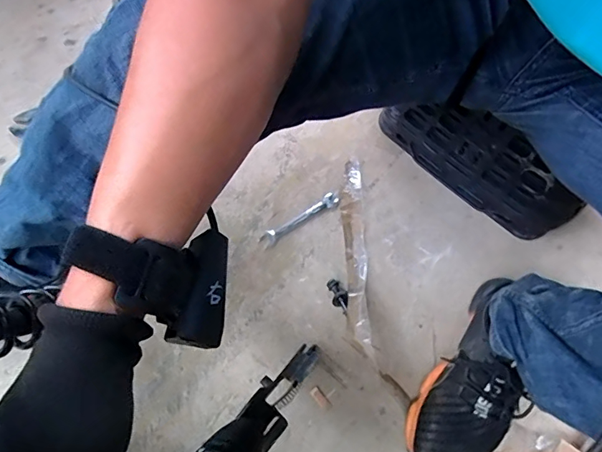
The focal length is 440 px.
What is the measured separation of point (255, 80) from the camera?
0.24 m

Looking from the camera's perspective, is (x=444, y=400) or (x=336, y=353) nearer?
(x=444, y=400)

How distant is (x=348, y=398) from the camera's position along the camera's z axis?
584 millimetres

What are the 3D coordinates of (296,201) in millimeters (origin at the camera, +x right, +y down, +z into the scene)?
(-7, -38, 684)

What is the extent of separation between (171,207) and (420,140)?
1.667 feet

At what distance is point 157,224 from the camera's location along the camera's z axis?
0.23m

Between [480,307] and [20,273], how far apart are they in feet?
1.82

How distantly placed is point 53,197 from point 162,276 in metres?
0.26

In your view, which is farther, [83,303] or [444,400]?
[444,400]

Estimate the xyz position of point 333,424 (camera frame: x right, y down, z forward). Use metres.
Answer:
(0.042, 0.254, 0.574)

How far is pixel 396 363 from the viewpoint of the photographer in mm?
600

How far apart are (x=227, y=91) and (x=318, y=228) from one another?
0.45 metres

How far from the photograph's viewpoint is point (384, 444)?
22.40 inches

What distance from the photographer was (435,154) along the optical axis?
2.142 ft

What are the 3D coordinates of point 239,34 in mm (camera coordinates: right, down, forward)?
(-32, -100, 231)

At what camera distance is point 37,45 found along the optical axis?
2.558ft

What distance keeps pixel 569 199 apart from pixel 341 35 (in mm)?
413

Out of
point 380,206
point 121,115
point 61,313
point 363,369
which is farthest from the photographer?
point 380,206

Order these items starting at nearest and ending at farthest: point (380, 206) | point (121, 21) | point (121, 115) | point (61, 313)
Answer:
1. point (61, 313)
2. point (121, 115)
3. point (121, 21)
4. point (380, 206)

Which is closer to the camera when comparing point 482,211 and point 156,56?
point 156,56

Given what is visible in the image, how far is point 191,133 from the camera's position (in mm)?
228

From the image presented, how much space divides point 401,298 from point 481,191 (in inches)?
7.68

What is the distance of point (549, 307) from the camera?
44.0 centimetres
